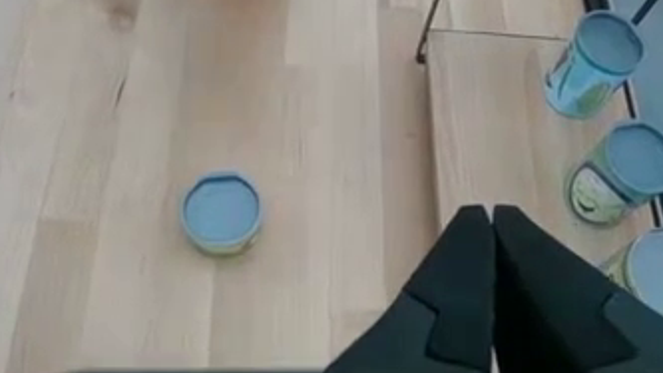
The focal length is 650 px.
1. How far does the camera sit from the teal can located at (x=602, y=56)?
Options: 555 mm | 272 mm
555 mm
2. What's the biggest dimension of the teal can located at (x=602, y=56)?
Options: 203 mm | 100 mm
100 mm
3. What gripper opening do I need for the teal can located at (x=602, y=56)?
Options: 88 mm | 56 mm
56 mm
